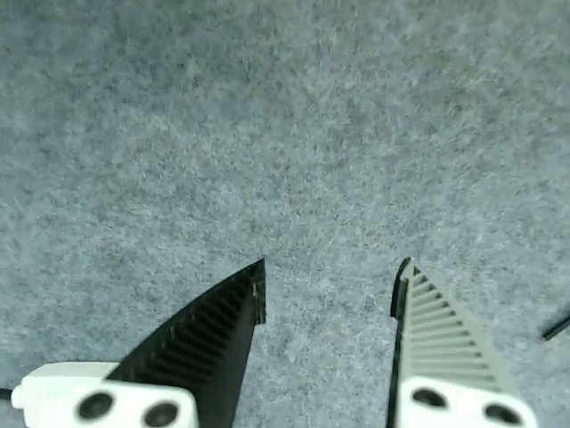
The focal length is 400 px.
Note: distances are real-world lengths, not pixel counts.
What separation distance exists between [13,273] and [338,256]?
166mm

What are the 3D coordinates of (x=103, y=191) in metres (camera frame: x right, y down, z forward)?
(-0.088, -0.011, 0.196)

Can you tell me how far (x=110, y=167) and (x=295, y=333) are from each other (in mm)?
122

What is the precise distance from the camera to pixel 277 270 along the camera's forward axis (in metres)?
0.199

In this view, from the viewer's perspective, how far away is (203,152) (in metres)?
0.190

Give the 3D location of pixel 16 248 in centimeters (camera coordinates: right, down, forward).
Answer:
(-13.5, 1.7, 20.4)

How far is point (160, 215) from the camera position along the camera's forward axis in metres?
0.197

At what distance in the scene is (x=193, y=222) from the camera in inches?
7.74

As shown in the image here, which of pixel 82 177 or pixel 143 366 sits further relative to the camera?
pixel 82 177

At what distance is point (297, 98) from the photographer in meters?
0.183

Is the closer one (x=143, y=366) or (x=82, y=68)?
(x=143, y=366)

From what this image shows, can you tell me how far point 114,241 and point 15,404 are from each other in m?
0.099

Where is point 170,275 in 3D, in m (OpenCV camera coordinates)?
(-0.057, 0.031, 0.202)

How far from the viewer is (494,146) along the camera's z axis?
183 mm

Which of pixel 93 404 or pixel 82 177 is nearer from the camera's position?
pixel 93 404

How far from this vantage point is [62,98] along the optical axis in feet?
0.617

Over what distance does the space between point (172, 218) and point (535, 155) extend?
17.1 centimetres

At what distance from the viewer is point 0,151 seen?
19.4 centimetres

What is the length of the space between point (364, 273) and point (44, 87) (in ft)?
0.573

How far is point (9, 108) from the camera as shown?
190 mm

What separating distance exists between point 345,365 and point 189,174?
0.404 ft

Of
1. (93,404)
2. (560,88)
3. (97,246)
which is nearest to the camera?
(93,404)

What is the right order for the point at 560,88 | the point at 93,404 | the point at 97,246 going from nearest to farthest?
1. the point at 93,404
2. the point at 560,88
3. the point at 97,246
